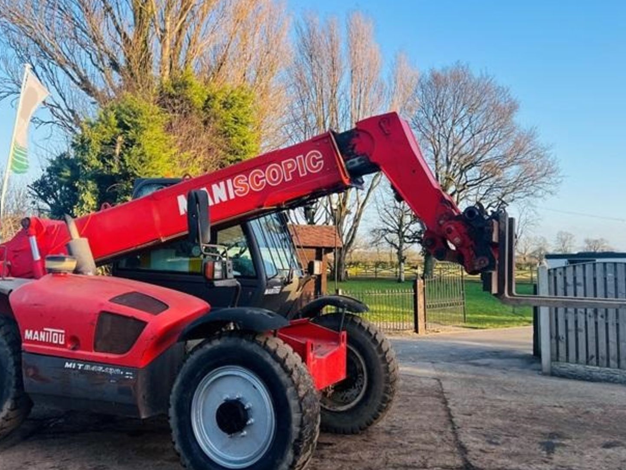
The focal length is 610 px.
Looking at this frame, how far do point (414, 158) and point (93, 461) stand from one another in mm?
3597

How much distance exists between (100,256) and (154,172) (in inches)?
412

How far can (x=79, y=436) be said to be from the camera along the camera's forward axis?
5816 millimetres

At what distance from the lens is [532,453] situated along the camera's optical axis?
5317 millimetres

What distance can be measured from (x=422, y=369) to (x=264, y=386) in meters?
6.05

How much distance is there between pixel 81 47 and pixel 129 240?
49.8 ft

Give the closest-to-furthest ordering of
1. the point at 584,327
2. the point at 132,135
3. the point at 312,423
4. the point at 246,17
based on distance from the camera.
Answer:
the point at 312,423, the point at 584,327, the point at 132,135, the point at 246,17

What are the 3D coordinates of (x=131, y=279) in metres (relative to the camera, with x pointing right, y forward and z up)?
(-1.78, 6.06, -0.43)

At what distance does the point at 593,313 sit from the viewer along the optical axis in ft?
30.6

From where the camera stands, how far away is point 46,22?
59.7ft

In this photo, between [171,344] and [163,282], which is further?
[163,282]

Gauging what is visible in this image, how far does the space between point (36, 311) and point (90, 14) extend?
52.6 ft

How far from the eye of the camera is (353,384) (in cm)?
607

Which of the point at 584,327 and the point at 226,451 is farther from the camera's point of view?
the point at 584,327

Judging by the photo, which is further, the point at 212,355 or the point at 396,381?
the point at 396,381

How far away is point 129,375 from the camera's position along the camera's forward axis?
471 centimetres

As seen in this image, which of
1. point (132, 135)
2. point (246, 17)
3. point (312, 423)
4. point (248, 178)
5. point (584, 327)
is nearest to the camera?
point (312, 423)

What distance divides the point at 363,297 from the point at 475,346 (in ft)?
20.2

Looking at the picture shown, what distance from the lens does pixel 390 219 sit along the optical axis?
40624 millimetres

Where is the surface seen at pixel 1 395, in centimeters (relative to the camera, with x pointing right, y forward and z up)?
(-264, 526, -135)

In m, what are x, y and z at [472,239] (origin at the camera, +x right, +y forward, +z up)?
(1.26, 4.83, -0.04)

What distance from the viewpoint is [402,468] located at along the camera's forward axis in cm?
489

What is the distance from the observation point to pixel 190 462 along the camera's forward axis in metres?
4.42
